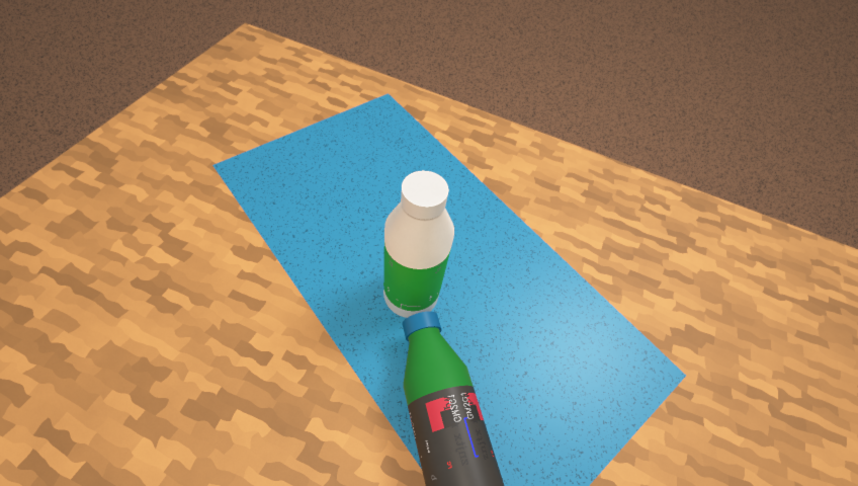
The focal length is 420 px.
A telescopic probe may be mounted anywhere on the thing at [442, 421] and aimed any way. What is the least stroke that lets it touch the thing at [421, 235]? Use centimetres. around 1.3 centimetres
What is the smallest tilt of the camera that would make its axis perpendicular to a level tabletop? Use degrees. around 34 deg
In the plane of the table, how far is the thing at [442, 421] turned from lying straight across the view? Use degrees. around 75 deg
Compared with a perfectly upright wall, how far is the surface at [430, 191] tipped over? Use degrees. around 90 deg
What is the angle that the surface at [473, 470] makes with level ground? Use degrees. around 7 deg
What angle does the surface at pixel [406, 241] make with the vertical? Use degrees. around 23 deg
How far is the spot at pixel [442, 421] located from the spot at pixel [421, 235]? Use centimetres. around 12.6 centimetres
